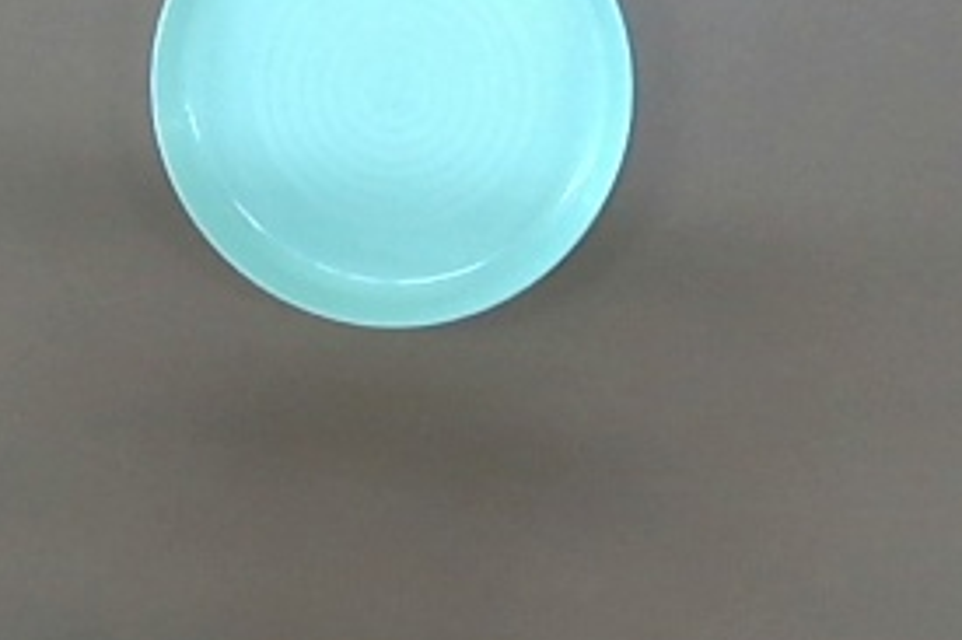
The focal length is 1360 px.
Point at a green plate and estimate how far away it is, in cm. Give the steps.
Location: (393, 85)
Edges: (152, 89), (634, 89)
Span in pixels = 634 − 152 = 482 px
Real span ≈ 18.6 cm
Distance from the camera = focal length × real span / span in pixels = 1360 × 18.6 / 482 = 52.5 cm
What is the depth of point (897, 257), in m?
0.55
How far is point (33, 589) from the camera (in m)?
0.59
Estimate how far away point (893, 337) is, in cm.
55.4
